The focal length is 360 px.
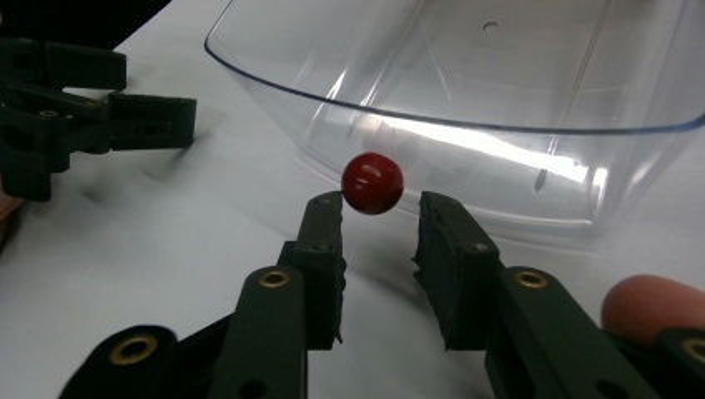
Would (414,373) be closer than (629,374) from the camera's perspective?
No

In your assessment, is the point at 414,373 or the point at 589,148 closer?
the point at 414,373

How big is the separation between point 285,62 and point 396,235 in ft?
0.42

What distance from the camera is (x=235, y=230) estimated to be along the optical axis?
0.485 ft

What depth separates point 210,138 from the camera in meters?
0.18

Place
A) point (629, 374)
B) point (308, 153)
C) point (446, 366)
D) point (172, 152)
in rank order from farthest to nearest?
point (172, 152) > point (308, 153) > point (446, 366) > point (629, 374)

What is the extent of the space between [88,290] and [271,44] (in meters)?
0.16

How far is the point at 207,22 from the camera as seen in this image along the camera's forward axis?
257mm

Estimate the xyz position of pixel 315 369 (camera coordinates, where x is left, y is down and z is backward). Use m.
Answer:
(0.011, 0.052, -0.110)

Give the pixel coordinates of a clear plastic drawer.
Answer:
(466, 92)

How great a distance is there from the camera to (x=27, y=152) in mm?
125

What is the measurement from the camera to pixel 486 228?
11.8 cm

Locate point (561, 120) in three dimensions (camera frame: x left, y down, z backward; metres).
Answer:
(-0.076, -0.029, -0.131)

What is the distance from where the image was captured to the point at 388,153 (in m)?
0.15

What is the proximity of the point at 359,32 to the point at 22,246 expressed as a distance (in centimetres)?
20.5

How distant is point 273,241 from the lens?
0.14 meters

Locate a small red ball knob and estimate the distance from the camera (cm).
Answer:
[371, 182], 8.8 cm

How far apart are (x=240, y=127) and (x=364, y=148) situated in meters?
0.07

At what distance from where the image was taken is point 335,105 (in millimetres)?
170
